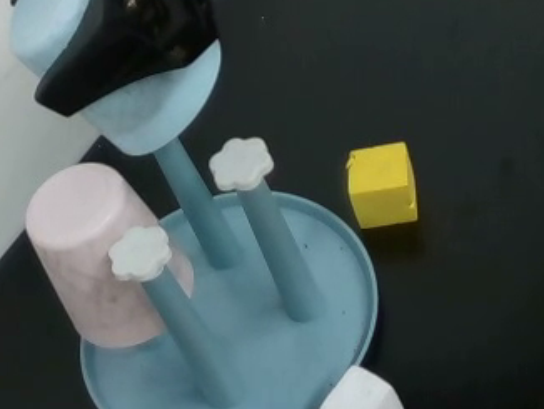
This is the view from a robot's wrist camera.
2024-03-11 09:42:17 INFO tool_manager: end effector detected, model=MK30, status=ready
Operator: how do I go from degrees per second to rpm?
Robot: Divide the degrees per second by 6 to get rpm.
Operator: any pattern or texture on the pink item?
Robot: Faint mottled, marble-like look
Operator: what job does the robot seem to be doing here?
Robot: Handling cups at a cup rack
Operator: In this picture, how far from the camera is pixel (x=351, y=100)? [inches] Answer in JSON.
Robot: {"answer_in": 29.5}
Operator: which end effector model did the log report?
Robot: The log reported model MK30.
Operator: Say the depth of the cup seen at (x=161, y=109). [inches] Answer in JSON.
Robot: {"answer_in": 19.6}
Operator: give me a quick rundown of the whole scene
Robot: A round blue stand with upright posts tipped by white flower-shaped caps sits on a dark surface, with a pink cup on its left side. A black gripper part is at the top left against a light blue cup-like object. A yellow cube is to the right and part of a white block shows at the bottom edge.
